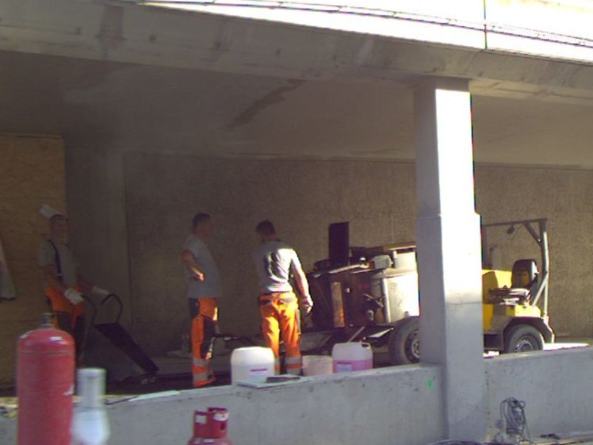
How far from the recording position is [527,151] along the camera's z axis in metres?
12.7

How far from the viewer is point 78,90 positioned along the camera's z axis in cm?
795

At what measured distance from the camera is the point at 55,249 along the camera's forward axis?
894 cm

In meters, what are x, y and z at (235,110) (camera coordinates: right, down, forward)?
(-0.66, -1.19, 9.01)

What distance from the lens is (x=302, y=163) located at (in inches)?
462

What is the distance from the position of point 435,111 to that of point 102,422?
384 cm

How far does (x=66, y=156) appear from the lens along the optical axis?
10476 millimetres

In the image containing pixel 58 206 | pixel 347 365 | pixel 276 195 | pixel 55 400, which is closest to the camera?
pixel 55 400

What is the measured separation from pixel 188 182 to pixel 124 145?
0.95 meters

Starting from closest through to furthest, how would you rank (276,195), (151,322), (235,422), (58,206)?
(235,422) → (58,206) → (151,322) → (276,195)

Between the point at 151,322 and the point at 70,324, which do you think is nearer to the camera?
the point at 70,324

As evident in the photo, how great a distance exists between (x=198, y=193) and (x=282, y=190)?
1.24 m

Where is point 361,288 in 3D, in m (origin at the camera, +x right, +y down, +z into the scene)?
(0.74, 0.70, 8.64)

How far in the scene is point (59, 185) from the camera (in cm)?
989

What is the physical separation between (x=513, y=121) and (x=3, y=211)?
6300mm

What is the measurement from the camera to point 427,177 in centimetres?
708

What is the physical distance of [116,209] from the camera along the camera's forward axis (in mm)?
10660

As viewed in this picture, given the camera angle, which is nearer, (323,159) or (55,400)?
(55,400)

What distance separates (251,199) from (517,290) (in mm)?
4010

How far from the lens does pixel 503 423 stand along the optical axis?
687 cm

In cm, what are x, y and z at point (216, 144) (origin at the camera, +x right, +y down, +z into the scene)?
(-107, -101, 1113)

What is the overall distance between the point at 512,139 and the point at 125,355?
6.34 meters

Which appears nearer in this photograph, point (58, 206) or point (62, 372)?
point (62, 372)
